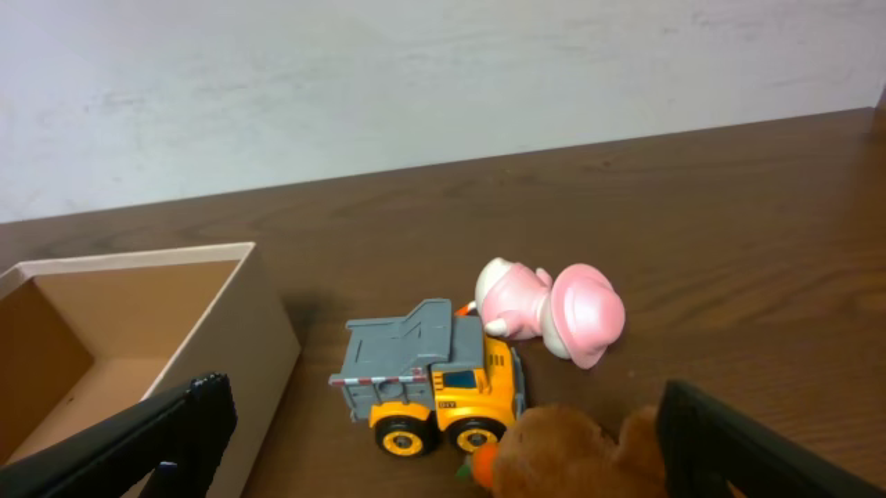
**Question:** To help a person at the camera spot the dump truck, should I tell them it's right or left of the pink toy?
**Answer:** Left

**Question:** From the camera's view, if the gripper moved a little rightward, would the space between it and the brown plush get larger or smaller?
**Answer:** Smaller

**Question:** Tearing strips off a print of this image starting at its top, which of the dump truck or the brown plush is torn away first?
**Answer:** The dump truck

**Question:** If things can only be pushed rightward in the camera's view, which of the dump truck or the pink toy should be pushed to widen the gap between them?
**Answer:** The pink toy

**Question:** Which would a lidar pulse from the camera bounce back from later: the brown plush or the pink toy?
**Answer:** The pink toy

**Question:** Sorting objects by depth in ascending order, with depth measured from the camera, which comes first, the pink toy or the brown plush?
**Answer:** The brown plush

